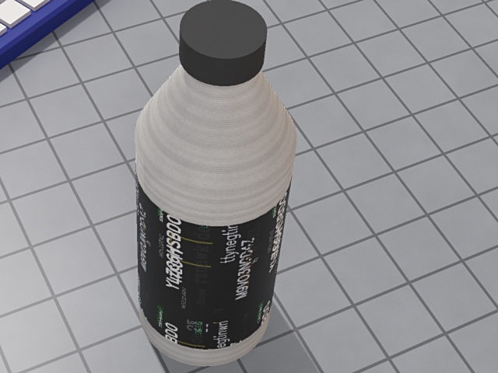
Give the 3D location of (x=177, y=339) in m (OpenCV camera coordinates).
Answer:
(-0.032, 0.068, 0.457)

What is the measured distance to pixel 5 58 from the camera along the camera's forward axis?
0.577m

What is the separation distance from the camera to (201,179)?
0.373 meters

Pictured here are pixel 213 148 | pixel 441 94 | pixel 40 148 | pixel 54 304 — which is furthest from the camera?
pixel 441 94

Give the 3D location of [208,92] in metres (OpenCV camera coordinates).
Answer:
(-0.014, -0.033, 0.360)

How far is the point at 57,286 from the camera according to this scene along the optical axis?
1.614 feet

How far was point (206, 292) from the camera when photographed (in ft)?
1.389

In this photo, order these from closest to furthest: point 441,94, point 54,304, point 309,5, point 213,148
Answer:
point 213,148, point 54,304, point 441,94, point 309,5

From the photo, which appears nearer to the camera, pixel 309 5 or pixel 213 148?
pixel 213 148

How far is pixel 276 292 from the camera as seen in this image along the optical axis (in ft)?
1.635

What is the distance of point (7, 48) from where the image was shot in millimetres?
574

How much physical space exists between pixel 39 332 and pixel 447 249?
0.673 ft

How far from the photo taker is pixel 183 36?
349mm

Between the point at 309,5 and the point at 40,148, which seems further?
the point at 309,5

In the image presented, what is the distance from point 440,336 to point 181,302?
0.438 feet

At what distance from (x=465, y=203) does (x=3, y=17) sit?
27.6 cm

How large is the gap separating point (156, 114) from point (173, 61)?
221mm

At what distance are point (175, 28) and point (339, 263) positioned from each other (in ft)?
0.616

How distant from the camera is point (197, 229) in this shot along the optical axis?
0.391m

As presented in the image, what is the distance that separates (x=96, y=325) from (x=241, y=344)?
0.226 ft

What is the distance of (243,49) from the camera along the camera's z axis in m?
0.348

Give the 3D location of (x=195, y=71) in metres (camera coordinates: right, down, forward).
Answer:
(-0.018, -0.039, 0.353)

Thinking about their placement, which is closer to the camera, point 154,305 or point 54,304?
point 154,305
